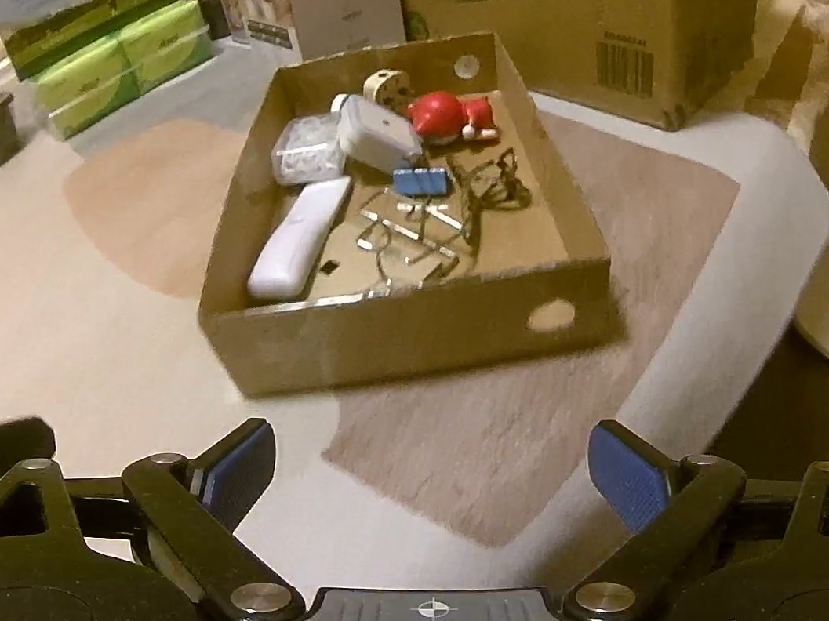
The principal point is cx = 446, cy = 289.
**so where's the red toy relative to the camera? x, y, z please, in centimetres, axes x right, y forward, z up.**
0.9, 45.8, 13.5

